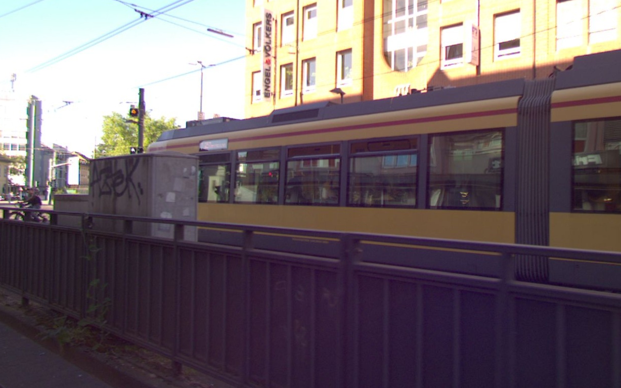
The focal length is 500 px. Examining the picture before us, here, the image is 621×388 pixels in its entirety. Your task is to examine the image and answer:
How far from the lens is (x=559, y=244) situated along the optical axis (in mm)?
6853

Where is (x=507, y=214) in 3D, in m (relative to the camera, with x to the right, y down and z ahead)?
(2.95, 0.29, 7.38)

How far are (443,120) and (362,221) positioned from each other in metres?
2.36

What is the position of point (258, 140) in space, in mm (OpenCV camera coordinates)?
(-1169, -1190, 11598)

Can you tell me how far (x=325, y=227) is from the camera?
9989mm

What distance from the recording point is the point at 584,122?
666 cm

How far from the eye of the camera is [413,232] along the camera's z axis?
337 inches

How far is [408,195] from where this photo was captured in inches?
329

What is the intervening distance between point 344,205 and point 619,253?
475 cm

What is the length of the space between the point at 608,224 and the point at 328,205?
4957 mm

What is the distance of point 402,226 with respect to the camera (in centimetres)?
872

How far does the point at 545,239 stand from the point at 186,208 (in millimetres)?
5409

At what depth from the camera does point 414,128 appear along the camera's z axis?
8.62 m

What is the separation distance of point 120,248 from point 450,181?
10360mm

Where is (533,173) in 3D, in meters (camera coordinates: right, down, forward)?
(3.29, -0.29, 7.26)

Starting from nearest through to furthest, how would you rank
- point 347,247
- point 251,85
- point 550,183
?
point 550,183 < point 347,247 < point 251,85

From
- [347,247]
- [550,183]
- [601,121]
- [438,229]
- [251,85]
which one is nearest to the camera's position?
[601,121]

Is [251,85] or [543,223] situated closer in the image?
[543,223]

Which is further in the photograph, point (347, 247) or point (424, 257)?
point (347, 247)

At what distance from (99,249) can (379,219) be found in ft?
30.0

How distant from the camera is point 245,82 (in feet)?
114

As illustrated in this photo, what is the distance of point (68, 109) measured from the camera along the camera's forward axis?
23552 mm

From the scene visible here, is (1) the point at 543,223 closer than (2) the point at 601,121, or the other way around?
(2) the point at 601,121
